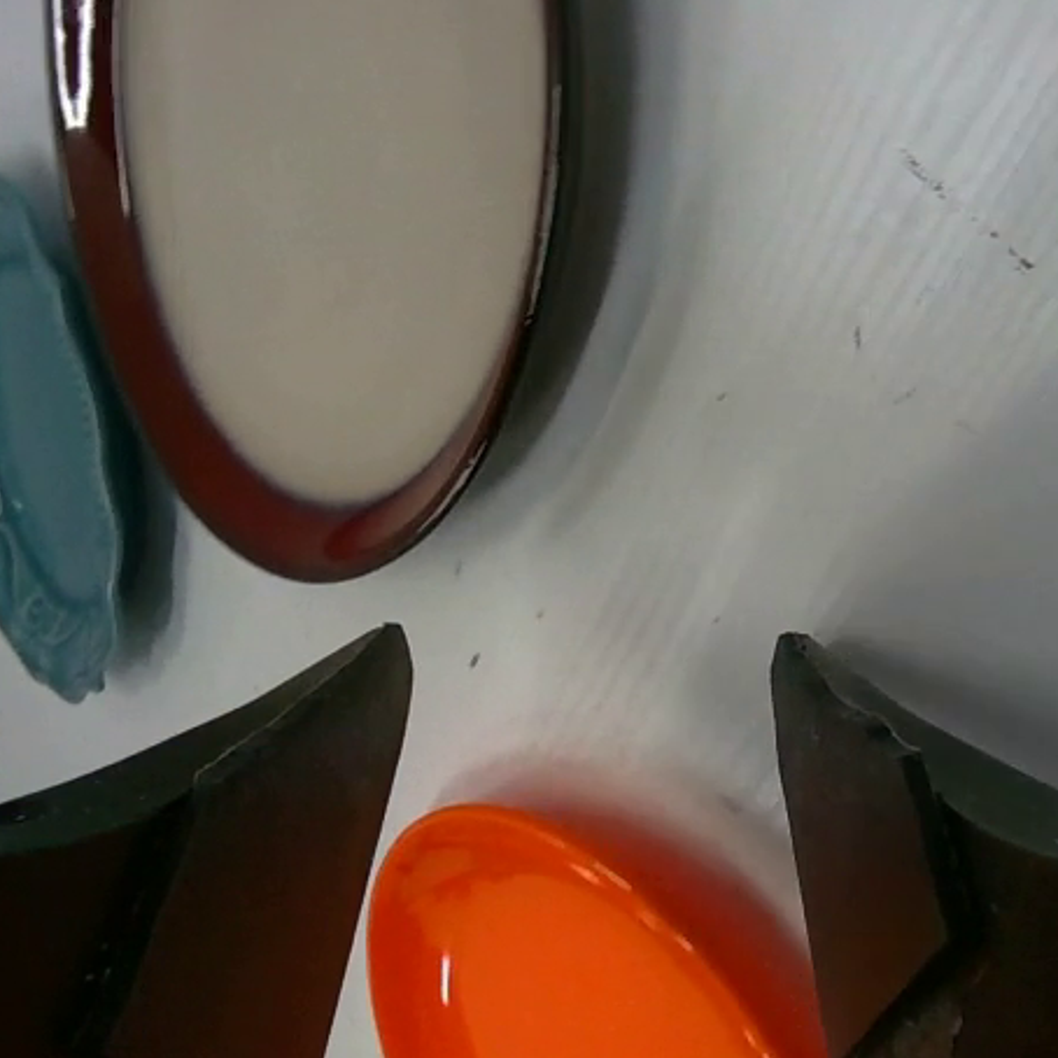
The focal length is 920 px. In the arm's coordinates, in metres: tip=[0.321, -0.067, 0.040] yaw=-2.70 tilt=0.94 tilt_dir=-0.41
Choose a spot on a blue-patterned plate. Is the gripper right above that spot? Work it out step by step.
Blue-patterned plate: at (17, 418)
Spot straight below the gripper: (690, 620)
Gap right in the image ≈ -0.338 m
Gap up in the image ≈ 0.018 m
Image right, in the arm's axes = (cos(yaw), sin(yaw)) = (cos(-2.70), sin(-2.70)) = (-0.904, -0.427)
Image up, in the arm's axes = (-sin(yaw), cos(yaw)) = (0.427, -0.904)
Move = gap right × image right + gap up × image up = -0.338 × (-0.904, -0.427) + 0.018 × (0.427, -0.904) = (0.313, 0.128) m
Target = tip + move = (0.321, -0.067) + (0.313, 0.128) = (0.634, 0.061) m
Length of the move = √(0.313² + 0.128²) = 0.338 m
Lined up (within 0.02 m)? 0.338 ≥ 0.02, so no
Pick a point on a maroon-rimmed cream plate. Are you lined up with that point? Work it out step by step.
Maroon-rimmed cream plate: at (304, 539)
Spot straight below the gripper: (690, 620)
Gap right in the image ≈ -0.102 m
Gap up in the image ≈ 0.003 m
Image right, in the arm's axes = (cos(yaw), sin(yaw)) = (cos(-2.70), sin(-2.70)) = (-0.904, -0.427)
Image up, in the arm's axes = (-sin(yaw), cos(yaw)) = (0.427, -0.904)
Move = gap right × image right + gap up × image up = -0.102 × (-0.904, -0.427) + 0.003 × (0.427, -0.904) = (0.093, 0.041) m
Target = tip + move = (0.321, -0.067) + (0.093, 0.041) = (0.414, -0.026) m
Length of the move = √(0.093² + 0.041²) = 0.102 m
Lined up (within 0.02 m)? 0.102 ≥ 0.02, so no
